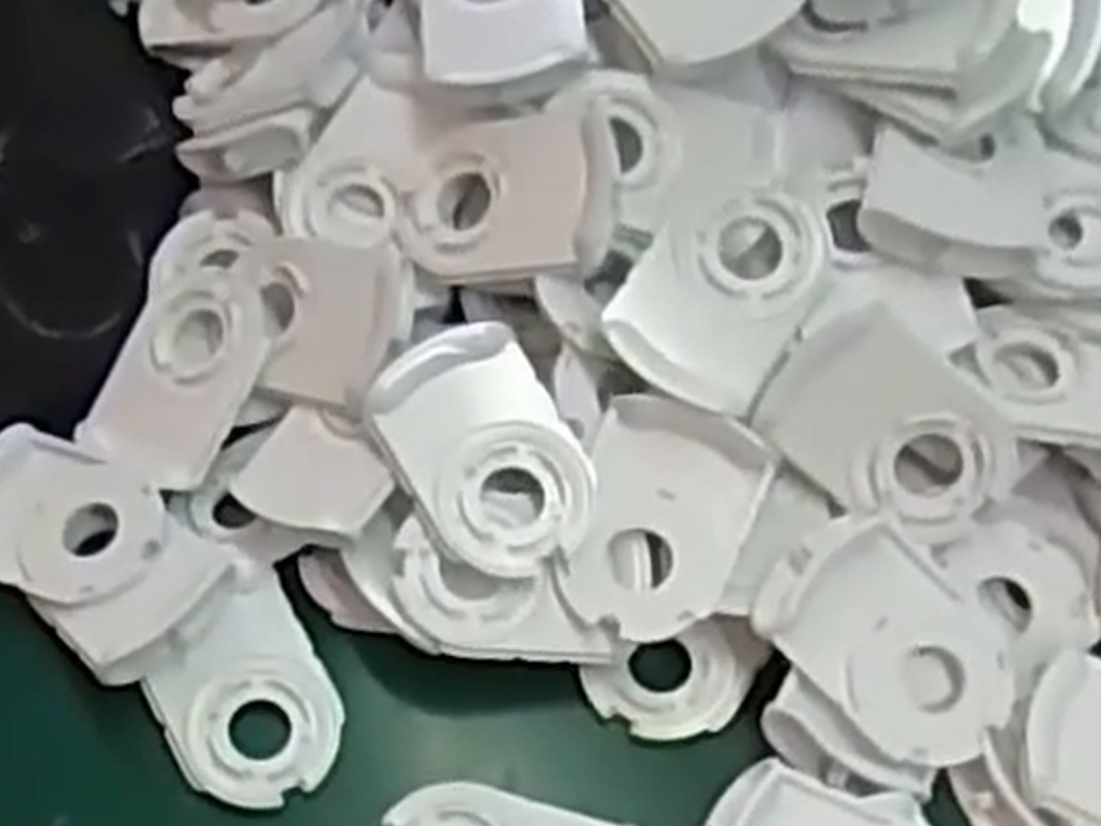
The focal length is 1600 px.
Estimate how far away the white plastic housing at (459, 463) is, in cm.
54.0
